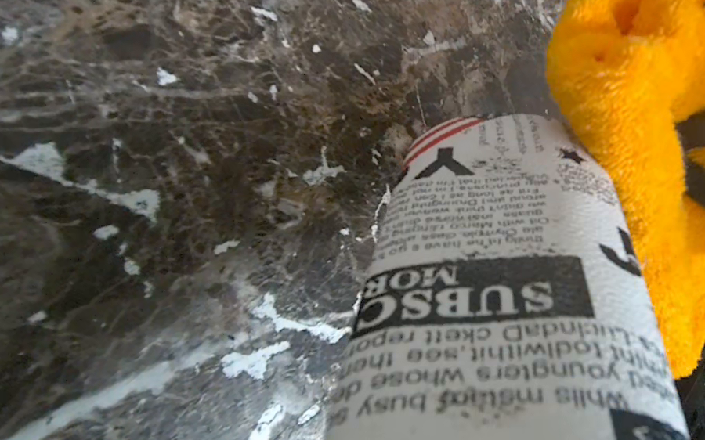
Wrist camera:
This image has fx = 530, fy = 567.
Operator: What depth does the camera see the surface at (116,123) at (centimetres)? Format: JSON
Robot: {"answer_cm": 16.3}
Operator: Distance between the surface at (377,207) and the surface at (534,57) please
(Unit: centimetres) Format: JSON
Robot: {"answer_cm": 13.9}
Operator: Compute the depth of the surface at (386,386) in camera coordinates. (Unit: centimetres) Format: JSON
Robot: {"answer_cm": 8.6}
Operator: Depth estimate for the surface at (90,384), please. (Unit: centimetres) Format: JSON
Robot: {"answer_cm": 15.4}
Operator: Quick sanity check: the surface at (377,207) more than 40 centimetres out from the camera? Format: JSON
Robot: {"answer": false}
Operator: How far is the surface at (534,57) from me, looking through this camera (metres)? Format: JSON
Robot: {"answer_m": 0.275}
